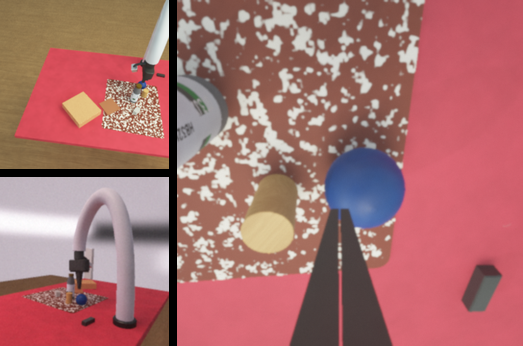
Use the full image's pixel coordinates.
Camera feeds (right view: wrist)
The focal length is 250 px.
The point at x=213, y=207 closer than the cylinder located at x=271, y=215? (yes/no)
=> No.
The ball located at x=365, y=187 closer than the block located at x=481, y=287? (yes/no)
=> Yes.
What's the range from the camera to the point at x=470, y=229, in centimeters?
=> About 24.8 cm.
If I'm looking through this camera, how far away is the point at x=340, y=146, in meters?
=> About 0.189 m.
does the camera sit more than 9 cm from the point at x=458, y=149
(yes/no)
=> Yes.
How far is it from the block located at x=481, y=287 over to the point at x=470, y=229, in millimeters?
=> About 68 mm.
